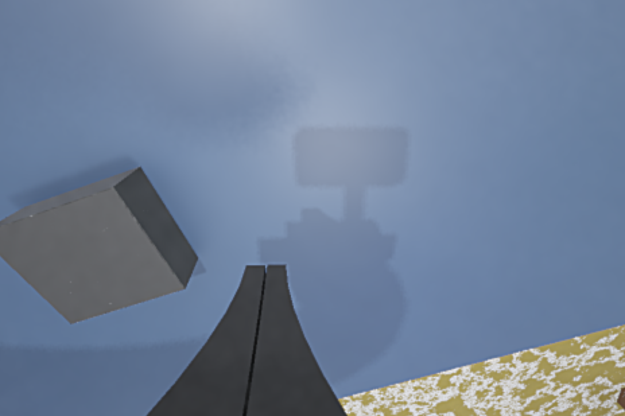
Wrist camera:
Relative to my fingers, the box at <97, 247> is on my left.
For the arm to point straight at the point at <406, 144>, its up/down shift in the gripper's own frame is 0.3 inches up.
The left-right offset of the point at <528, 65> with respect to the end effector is 7.2 inches to the right.
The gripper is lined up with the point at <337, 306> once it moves 2.2 inches to the right and 6.6 inches down.
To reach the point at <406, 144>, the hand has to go right.
